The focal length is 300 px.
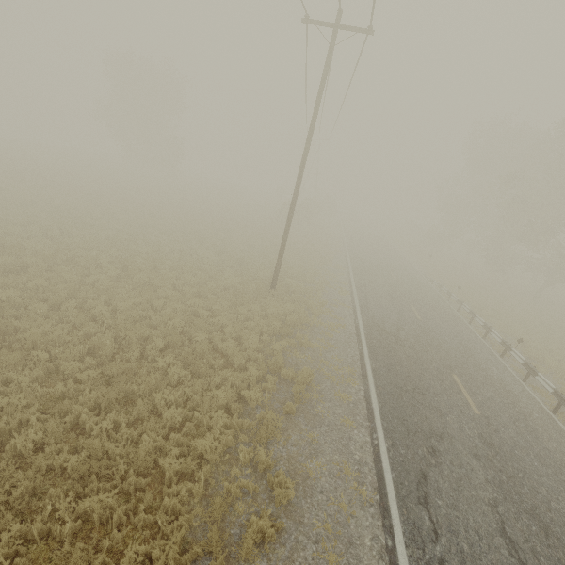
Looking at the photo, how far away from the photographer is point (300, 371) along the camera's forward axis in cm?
970

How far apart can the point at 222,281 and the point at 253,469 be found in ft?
33.7

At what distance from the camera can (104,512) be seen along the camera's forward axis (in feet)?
16.8

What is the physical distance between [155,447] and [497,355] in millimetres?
16573

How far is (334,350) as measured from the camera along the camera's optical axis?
484 inches

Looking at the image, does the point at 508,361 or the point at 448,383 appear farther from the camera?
the point at 508,361

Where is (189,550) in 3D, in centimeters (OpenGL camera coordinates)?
(-161, -464, -514)

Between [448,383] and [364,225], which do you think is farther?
[364,225]

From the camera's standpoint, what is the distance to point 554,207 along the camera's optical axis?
2613 cm

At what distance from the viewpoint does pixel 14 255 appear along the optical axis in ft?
39.2

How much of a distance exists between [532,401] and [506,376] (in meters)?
1.55

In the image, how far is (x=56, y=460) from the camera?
18.5 feet

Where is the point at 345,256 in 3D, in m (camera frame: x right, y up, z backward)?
(5.85, 2.41, -28.31)

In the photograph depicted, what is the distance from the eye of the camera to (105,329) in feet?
33.3

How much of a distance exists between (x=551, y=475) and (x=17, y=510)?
41.6 feet

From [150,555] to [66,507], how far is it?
1.78 meters

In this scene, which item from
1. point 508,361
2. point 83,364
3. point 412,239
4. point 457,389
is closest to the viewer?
point 83,364

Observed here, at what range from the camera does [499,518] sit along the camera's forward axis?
6.85 m

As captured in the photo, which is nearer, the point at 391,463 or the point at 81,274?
the point at 391,463

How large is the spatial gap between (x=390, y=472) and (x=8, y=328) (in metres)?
10.9

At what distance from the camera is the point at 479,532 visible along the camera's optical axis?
253 inches

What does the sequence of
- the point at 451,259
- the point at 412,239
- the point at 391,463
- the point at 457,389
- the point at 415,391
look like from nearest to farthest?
the point at 391,463
the point at 415,391
the point at 457,389
the point at 451,259
the point at 412,239
